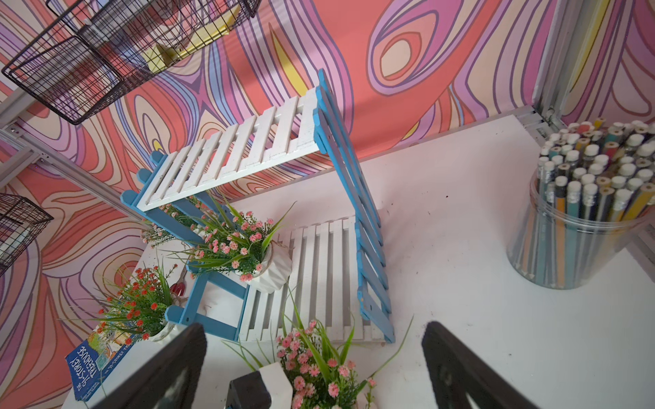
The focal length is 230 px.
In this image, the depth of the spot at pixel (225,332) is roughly 42 cm.
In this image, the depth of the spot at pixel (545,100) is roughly 46 cm.
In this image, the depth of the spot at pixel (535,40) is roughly 41 cm.
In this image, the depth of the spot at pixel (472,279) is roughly 34 cm.
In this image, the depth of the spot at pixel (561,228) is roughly 22 cm.
